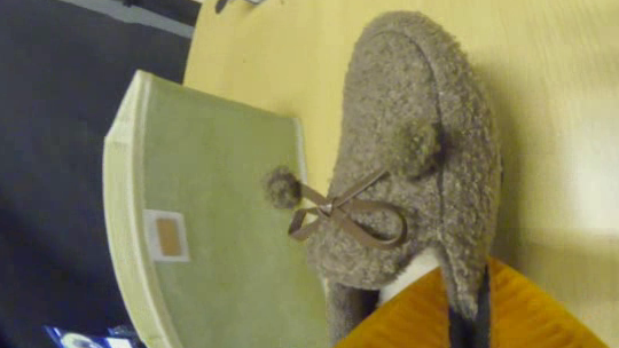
Input: Work out how much farther the point at [289, 31] lies from the camera than the point at [448, 189] does.
Output: 0.308 meters.
Input: Work out how much farther the point at [316, 85] lies from the camera than the point at [212, 215] does.
Output: 0.086 meters.
Input: Work out how much farther the point at [401, 1] lies from the camera than the point at [614, 1] does.
Output: 0.146 meters.
Input: How far does the camera sit from the olive-green storage box at [213, 224]?
Output: 0.281 meters.
Input: From this vantage point, how far off is the point at [294, 322]?
Output: 0.303 meters.
Input: What is the true 3D distance from the olive-green storage box at [213, 224] to the point at [614, 1]?
Output: 0.338 meters.
